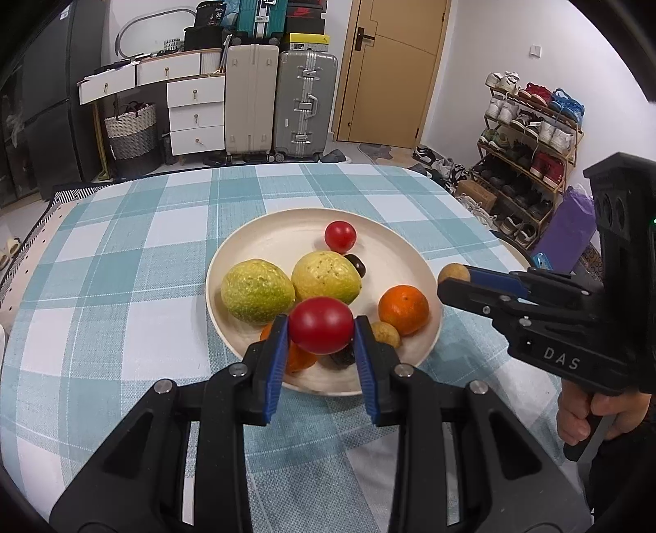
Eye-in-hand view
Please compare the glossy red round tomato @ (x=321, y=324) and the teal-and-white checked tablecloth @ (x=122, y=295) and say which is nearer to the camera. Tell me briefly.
The glossy red round tomato is the nearer one.

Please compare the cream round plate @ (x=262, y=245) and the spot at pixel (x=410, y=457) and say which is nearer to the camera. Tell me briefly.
The spot at pixel (x=410, y=457) is the nearer one.

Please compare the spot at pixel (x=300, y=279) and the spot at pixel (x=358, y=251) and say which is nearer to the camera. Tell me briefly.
The spot at pixel (x=300, y=279) is the nearer one.

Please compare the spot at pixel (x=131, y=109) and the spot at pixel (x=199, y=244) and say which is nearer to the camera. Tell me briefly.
The spot at pixel (x=199, y=244) is the nearer one.

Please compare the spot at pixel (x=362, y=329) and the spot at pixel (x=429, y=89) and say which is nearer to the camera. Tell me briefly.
The spot at pixel (x=362, y=329) is the nearer one.

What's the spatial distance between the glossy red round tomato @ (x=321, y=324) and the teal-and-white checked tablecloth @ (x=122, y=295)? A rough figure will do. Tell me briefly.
It's about 24 cm.

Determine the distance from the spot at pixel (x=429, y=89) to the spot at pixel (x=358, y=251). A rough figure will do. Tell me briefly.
Looks like 294 cm.

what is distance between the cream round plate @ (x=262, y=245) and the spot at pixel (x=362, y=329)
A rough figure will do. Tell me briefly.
Best guess: 20 cm.

